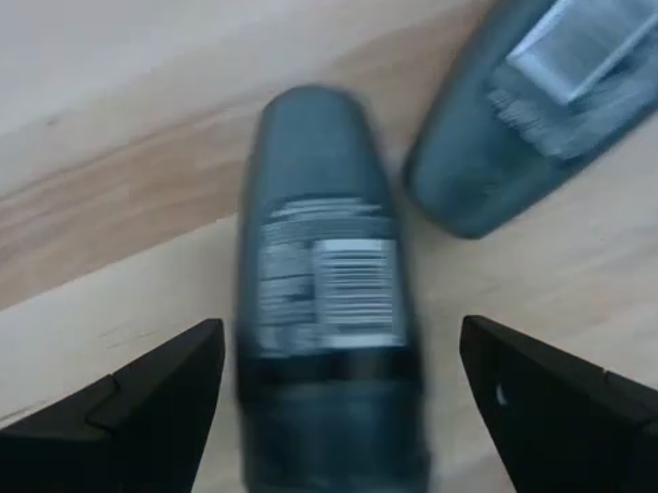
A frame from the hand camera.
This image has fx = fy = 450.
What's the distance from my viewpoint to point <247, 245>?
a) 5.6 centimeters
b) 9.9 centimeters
b
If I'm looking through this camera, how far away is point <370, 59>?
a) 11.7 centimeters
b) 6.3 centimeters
a
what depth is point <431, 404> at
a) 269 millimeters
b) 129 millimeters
b
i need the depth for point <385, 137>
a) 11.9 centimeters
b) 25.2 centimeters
a
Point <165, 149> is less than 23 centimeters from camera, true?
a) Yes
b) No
a
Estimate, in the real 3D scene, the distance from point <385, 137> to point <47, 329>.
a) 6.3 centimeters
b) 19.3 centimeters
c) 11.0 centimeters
c
